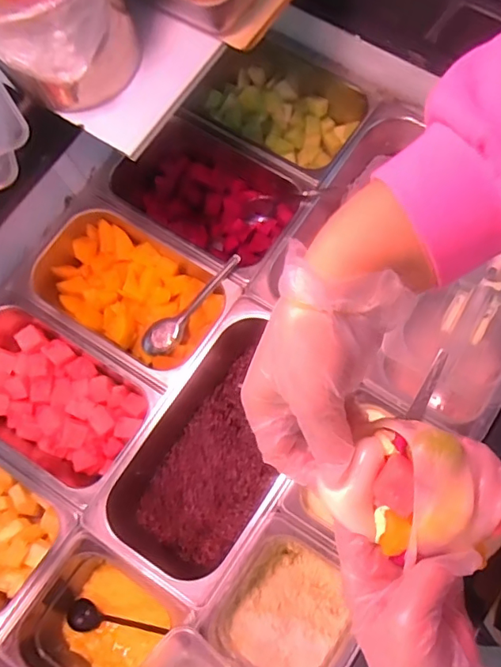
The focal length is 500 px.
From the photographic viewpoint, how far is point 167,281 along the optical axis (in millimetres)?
716

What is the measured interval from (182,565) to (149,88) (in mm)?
527

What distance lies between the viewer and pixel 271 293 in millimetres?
634

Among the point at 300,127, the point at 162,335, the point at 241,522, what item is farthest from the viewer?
the point at 300,127

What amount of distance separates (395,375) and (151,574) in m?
0.365

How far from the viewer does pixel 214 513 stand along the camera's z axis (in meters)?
0.619

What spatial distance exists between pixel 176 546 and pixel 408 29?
26.90 inches

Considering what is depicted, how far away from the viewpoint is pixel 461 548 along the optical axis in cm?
27.3

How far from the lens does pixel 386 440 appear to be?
30.2 cm

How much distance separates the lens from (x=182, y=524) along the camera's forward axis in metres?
0.622

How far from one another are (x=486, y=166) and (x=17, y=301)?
0.605 meters

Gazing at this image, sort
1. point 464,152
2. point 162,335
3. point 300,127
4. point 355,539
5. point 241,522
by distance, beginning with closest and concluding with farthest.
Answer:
point 464,152 < point 355,539 < point 241,522 < point 162,335 < point 300,127

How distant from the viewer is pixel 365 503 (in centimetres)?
29.2

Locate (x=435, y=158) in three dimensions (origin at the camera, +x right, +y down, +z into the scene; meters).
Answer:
(0.094, -0.085, 0.252)

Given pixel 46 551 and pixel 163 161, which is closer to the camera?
pixel 46 551

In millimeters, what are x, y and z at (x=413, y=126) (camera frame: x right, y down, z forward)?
(224, -270, 693)

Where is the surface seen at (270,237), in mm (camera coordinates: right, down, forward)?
(34, -124, 712)

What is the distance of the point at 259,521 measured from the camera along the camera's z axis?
1.779 ft

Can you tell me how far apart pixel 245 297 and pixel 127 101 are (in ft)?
0.750

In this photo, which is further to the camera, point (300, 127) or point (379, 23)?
point (300, 127)

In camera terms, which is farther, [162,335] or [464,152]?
[162,335]

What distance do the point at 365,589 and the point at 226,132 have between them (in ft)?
2.036

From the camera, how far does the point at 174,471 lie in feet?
2.120
